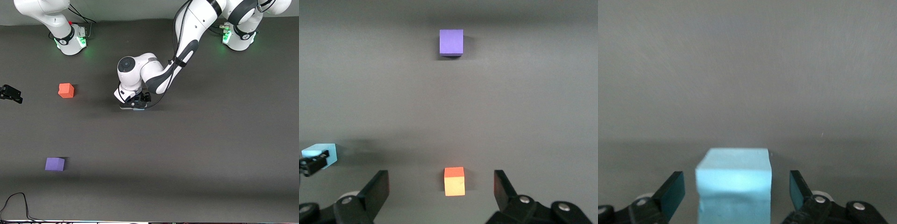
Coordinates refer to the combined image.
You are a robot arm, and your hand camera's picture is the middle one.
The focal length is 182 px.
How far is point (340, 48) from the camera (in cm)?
53.1
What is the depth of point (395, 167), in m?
0.601
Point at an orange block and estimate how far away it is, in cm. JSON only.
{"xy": [454, 180], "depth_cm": 54.5}
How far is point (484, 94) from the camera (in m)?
0.553
